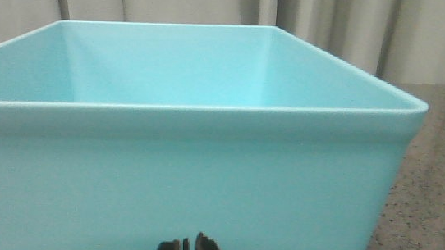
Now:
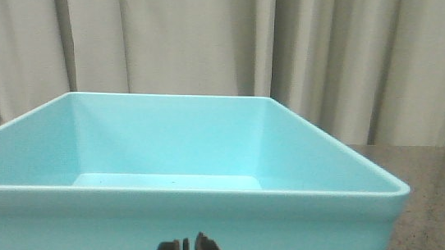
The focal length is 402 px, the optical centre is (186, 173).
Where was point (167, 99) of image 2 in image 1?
[166, 28]
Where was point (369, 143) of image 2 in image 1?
hidden
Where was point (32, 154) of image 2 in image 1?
[23, 84]
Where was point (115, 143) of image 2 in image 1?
[111, 77]
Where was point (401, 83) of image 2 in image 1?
[414, 14]
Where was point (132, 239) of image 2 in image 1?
[128, 162]
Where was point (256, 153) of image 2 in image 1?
[259, 88]
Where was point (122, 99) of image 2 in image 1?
[118, 28]
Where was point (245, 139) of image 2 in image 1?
[248, 73]
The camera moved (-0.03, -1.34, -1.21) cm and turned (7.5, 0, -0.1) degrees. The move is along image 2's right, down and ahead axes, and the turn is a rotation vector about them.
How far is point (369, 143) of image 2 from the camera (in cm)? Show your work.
Same point in image 1: hidden, so can't triangulate
Depth by eye ≈ 72.6 cm
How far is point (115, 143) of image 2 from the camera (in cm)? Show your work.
Same point in image 1: (111, 77)
Lens distortion: small
With the camera's turn undone = (111, 77) rotated by (-7.5, 0, 0.1) degrees = (113, 131)
Shift in y = 131 − 143 = -12 px
Pixels from centre = 131 − 173 = -42 px
Depth = (focal length × move down − pixels from centre × move ahead) / shift = (402 × (-1.34) − (-42) × (-1.21)) / (-12) = (-538.68 − 50.82) / (-12) = -589.5 / (-12) = 49.1 cm
